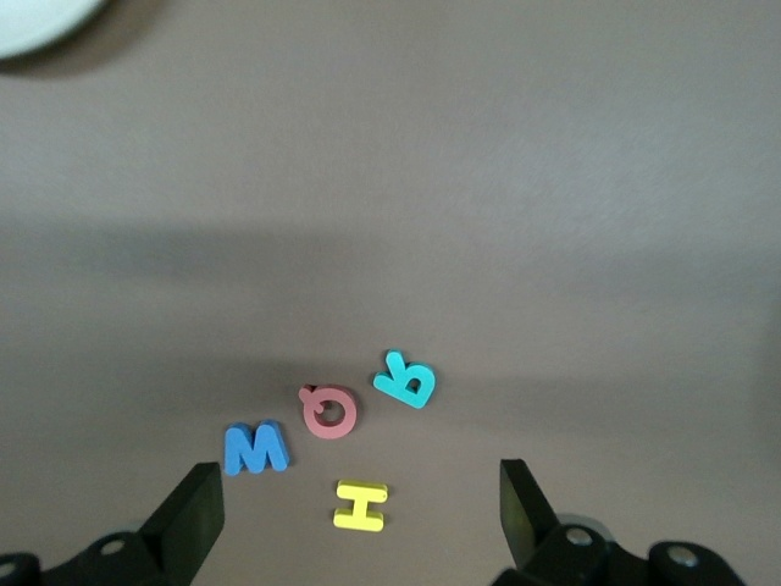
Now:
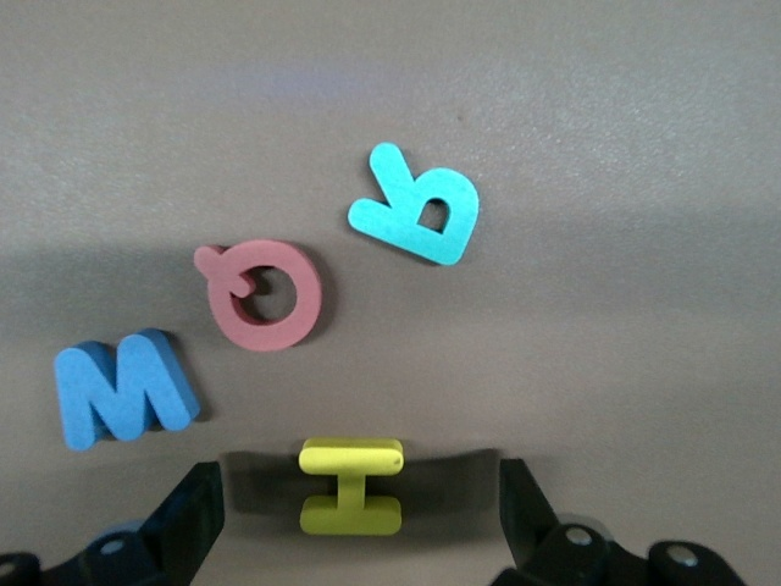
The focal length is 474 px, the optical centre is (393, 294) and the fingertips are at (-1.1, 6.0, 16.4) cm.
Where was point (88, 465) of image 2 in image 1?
[235, 483]
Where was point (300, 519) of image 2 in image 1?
[334, 519]
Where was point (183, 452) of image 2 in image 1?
[281, 480]
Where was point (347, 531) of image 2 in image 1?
[356, 527]
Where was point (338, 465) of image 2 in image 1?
[355, 495]
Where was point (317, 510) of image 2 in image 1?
[342, 516]
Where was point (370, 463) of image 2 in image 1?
[370, 495]
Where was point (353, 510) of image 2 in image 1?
[360, 517]
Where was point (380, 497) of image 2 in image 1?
[374, 512]
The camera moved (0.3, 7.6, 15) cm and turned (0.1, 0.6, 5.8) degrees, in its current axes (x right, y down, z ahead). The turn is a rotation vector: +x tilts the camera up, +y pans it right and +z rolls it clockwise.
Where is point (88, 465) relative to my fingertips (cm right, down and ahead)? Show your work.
In image 1: (235, 483)
Lens distortion: small
Corrected for the turn = (235, 483) rotated by (-0.1, -0.6, -5.8) degrees = (249, 500)
Parallax in x = 249 - 88 = 161 px
Pixels from centre = 249 - 393 = -144 px
Depth = (focal length · move right - pixels from centre · move ahead) / parallax = (474 · 0.3 - (-144) · 15) / 161 = (142.2 - (-2160)) / 161 = 2302.2 / 161 = 14.3 cm
Right of the camera = (x - centre x) · depth / focal length = (88 - 393) · 14.3 / 474 = -9.2 cm
Down from the camera = (y - centre y) · depth / focal length = (465 - 294) · 14.3 / 474 = 5.2 cm
Offset = (right, down, depth) - fingertips = (-9.2, 5.2, 14.3) - (-1.1, 6.0, 16.4) = (-8.1, -0.8, -2.1) cm
If I closed now, would that point be between the fingertips? no
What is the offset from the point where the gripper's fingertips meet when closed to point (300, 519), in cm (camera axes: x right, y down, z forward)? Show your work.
In image 1: (334, 519)
Lens distortion: small
Corrected for the turn = (334, 519) rotated by (-0.1, -0.6, -5.8) degrees = (352, 525)
Parallax in x = 352 - 300 = 52 px
Pixels from centre = 352 - 393 = -41 px
Depth = (focal length · move right - pixels from centre · move ahead) / parallax = (474 · 0.3 - (-41) · 15) / 52 = (142.2 - (-615)) / 52 = 757.2 / 52 = 14.6 cm
Right of the camera = (x - centre x) · depth / focal length = (300 - 393) · 14.6 / 474 = -2.9 cm
Down from the camera = (y - centre y) · depth / focal length = (519 - 294) · 14.6 / 474 = 6.9 cm
Offset = (right, down, depth) - fingertips = (-2.9, 6.9, 14.6) - (-1.1, 6.0, 16.4) = (-1.8, 0.9, -1.8) cm
If I closed now, would that point be between the fingertips? yes
